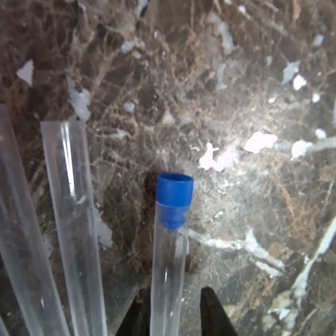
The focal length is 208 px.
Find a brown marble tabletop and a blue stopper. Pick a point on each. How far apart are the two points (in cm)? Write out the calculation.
Brown marble tabletop: at (298, 224), depth ≈ 10.6 cm
Blue stopper: at (175, 192), depth ≈ 8.6 cm
Offset across the image ≈ 6.6 cm
Depth offset = 10.6 - 8.6 = 2.0 cm
Total distance = √(offset across the image² + depth offset²) = √(6.6² + 2.0²) = 6.9 cm
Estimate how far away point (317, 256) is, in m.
0.112
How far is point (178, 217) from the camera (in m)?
0.094
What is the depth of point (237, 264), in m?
0.108
